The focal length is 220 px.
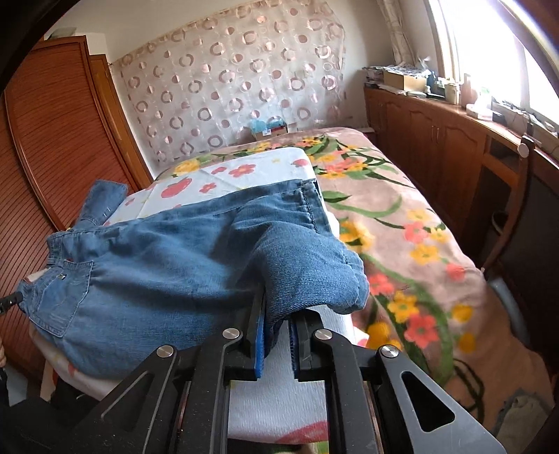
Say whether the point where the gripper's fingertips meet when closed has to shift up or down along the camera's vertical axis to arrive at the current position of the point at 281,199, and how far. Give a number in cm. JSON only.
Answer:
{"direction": "up", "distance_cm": 7.9}

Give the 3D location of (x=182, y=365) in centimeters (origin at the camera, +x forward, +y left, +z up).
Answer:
(6.3, 3.6, -4.7)

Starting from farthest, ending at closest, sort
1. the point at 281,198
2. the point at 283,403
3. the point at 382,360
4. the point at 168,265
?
the point at 281,198, the point at 168,265, the point at 283,403, the point at 382,360

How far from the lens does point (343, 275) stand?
11.3cm

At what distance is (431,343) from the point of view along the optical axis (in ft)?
0.935

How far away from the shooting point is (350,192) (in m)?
0.689

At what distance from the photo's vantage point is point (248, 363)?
0.066m

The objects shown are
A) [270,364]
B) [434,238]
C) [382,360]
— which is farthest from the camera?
[434,238]

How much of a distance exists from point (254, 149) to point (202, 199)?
41.83 inches

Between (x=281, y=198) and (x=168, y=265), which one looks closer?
(x=168, y=265)

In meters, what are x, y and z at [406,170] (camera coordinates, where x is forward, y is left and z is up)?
(1.370, -0.973, 0.527)

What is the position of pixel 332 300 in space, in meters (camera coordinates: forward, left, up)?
(0.101, -0.027, -0.031)

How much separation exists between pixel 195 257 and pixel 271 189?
11.5 centimetres

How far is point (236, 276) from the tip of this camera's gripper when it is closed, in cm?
4.6

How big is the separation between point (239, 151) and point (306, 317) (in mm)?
1345

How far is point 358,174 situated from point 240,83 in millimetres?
1567

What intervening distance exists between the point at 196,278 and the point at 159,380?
11.8 centimetres

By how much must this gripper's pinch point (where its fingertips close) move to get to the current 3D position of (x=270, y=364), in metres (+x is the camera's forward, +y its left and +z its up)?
(0.002, 0.007, -0.050)

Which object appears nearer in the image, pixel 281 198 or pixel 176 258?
pixel 176 258

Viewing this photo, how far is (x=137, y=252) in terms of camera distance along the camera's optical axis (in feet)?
0.692

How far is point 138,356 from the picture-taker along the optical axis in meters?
0.115

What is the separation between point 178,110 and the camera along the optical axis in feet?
5.434

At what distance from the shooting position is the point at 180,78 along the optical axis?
143.5cm

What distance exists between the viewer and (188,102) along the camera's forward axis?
162.0 centimetres

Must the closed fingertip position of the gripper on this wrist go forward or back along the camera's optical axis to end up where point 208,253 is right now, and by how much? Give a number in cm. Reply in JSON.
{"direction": "forward", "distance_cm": 6.7}

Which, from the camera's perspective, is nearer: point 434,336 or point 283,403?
point 283,403

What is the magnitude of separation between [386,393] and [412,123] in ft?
5.173
